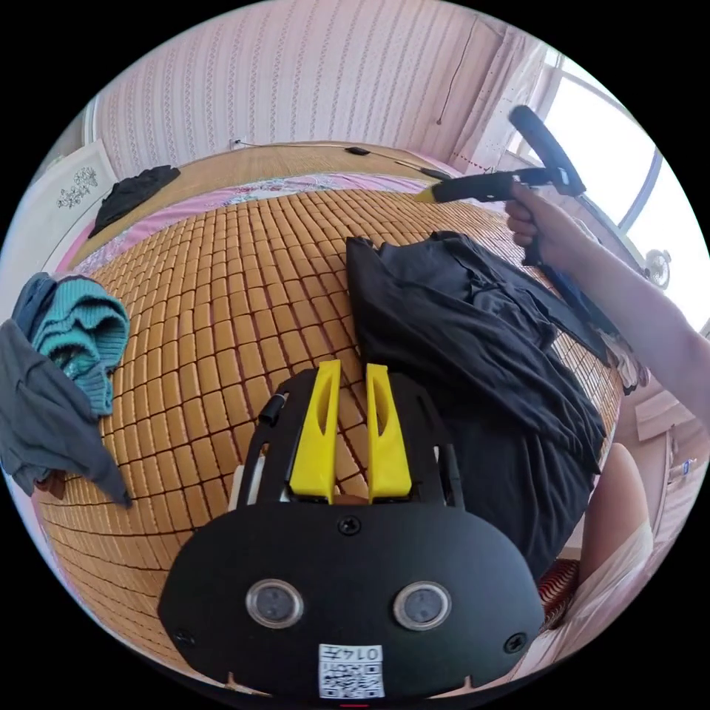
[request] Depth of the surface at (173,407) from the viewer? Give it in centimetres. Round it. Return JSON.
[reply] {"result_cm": 18}
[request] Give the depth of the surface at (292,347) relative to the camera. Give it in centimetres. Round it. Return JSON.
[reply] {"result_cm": 24}
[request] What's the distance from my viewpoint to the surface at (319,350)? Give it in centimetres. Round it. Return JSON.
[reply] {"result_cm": 25}
